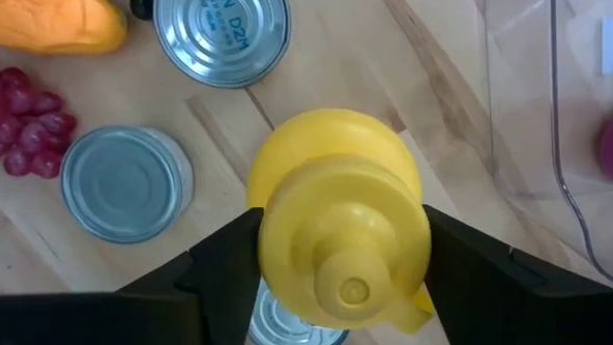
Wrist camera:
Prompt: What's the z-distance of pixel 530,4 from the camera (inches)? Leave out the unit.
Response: 9.4

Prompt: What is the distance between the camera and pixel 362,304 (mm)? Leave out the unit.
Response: 78

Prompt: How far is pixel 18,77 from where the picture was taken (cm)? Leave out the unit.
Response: 24.0

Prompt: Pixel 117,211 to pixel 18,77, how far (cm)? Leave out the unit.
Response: 11.7

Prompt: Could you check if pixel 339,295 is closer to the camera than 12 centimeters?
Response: Yep

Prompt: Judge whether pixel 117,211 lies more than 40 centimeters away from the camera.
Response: Nope

